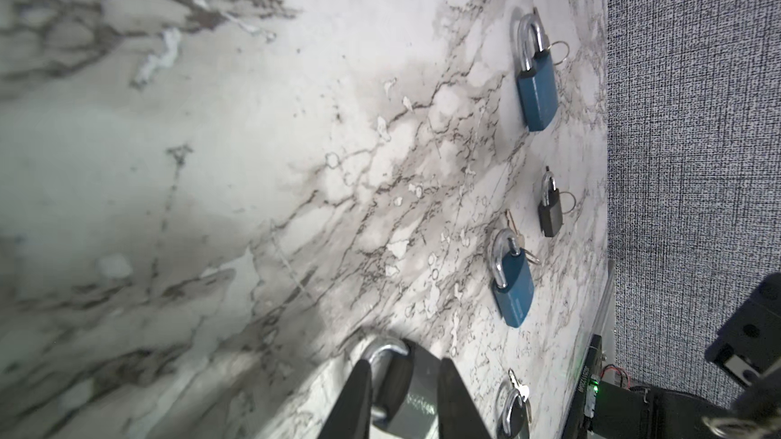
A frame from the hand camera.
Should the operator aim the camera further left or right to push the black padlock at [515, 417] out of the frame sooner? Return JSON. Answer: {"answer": "left"}
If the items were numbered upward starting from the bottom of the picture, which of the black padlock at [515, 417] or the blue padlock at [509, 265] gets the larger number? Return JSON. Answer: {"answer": "the blue padlock"}
